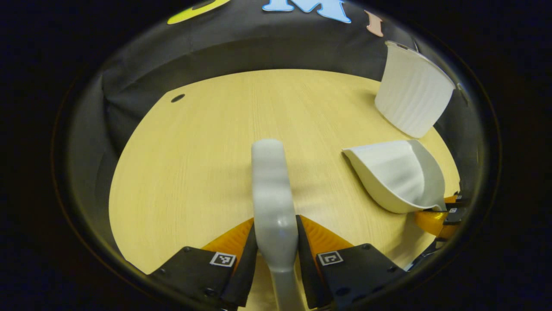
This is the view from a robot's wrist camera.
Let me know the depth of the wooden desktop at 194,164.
21.4cm.
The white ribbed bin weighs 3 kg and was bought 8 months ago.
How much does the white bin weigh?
The white bin weighs 3 kg.
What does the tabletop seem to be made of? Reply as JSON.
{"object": "tabletop", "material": "wood"}
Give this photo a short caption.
Gripper holding a pale-handled tool
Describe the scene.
A gripper with orange and black fingers holds a whitish handled object over a light wooden table. To the right are a white scoop-like dustpan and a white ribbed bin. Dark material with colorful letter shapes is visible behind the table.
